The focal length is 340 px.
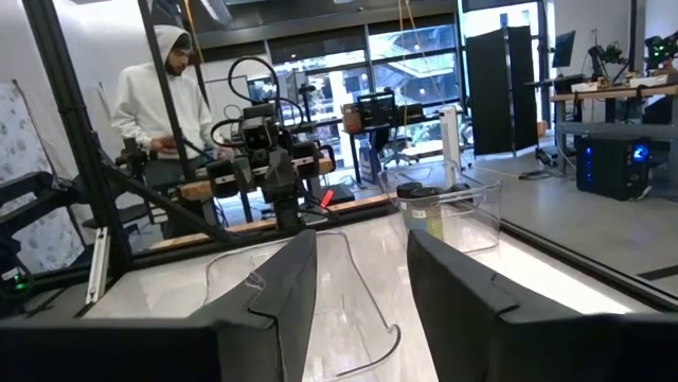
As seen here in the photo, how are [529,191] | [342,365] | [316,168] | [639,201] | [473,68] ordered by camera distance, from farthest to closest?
[473,68], [529,191], [639,201], [316,168], [342,365]

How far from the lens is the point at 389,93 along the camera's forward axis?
410.5cm

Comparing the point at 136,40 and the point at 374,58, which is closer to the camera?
the point at 136,40

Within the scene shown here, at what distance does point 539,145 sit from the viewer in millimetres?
4375

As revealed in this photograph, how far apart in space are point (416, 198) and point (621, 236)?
2365mm

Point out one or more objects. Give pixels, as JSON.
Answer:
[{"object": "person", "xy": [159, 96]}]

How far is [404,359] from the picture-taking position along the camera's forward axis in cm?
35.1

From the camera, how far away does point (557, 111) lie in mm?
3598

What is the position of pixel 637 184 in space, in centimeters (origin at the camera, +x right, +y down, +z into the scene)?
(243.0, -5.4, 276.0)

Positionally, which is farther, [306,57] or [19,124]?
[306,57]

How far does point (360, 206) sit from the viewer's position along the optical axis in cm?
85.7

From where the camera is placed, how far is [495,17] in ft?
14.537

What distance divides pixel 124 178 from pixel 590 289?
0.797 m

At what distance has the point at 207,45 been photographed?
13.840 ft

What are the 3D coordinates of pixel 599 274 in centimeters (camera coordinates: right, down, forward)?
(32.3, 10.3, 42.0)

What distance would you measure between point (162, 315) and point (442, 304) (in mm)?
549

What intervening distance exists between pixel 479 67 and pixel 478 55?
0.133 meters

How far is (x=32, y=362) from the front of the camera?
3.5 cm
